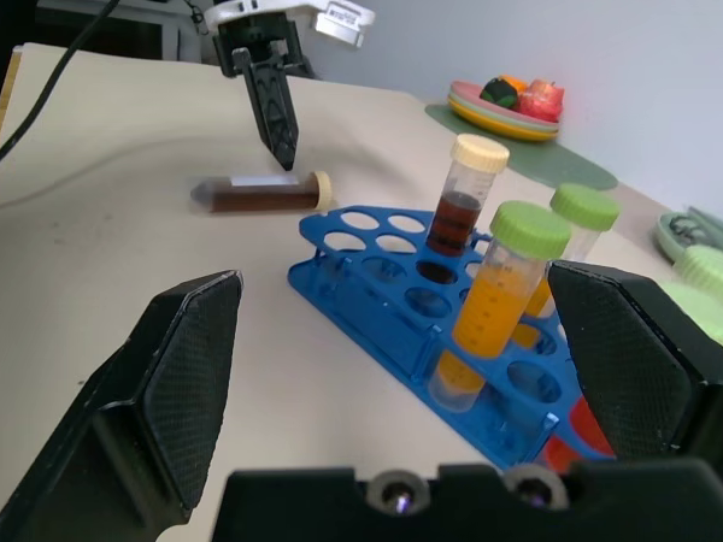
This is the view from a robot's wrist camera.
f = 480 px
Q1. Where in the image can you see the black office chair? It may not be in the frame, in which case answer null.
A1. null

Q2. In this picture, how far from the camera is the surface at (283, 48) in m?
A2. Roughly 0.349 m from the viewpoint.

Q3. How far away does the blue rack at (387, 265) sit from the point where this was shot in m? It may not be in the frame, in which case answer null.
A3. The camera is 0.302 m from the blue rack at (387, 265).

